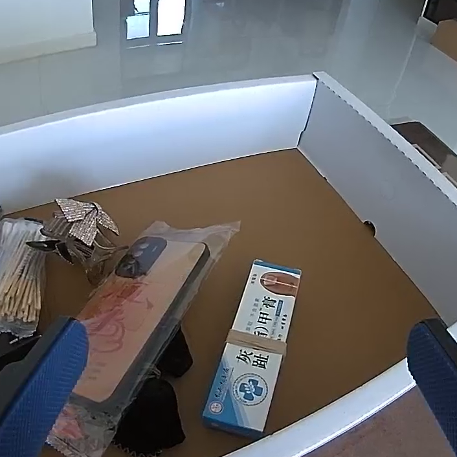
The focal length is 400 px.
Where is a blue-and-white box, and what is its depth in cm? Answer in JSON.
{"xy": [254, 352], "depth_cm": 25.9}
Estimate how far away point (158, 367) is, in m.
0.25
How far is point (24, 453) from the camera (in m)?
0.06
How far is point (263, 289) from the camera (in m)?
0.30
